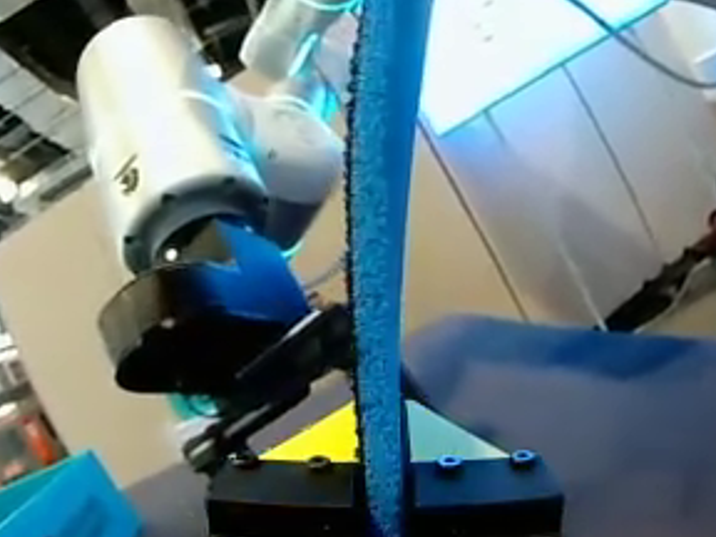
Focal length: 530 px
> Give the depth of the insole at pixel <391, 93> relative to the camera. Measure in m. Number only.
0.062
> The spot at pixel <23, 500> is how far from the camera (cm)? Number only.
65.0
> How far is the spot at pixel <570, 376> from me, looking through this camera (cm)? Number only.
48.9
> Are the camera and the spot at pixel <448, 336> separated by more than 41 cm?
yes
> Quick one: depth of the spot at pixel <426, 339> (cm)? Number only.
95.4
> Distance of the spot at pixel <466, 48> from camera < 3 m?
yes
